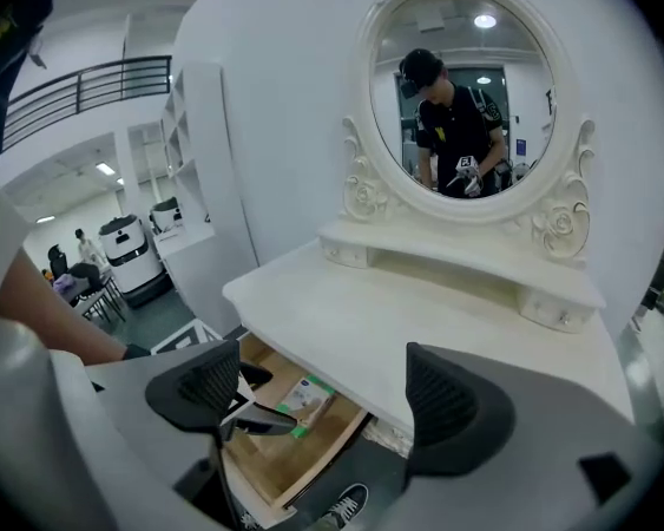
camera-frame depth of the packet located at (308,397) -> 12.9 inches
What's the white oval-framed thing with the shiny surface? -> a mirror
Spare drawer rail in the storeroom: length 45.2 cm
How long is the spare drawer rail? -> 45.2 cm
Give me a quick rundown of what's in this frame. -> A white dressing table with an oval mirror stands against a white wall, with a wooden drawer pulled open below it and a small packet inside. The mirror shows a person in a dark cap and dark shirt looking down. Off to the left there's an open room with a railing above, shelving, chairs and a large white and black machine.
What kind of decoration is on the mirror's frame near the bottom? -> It has carved flowers and scrollwork.
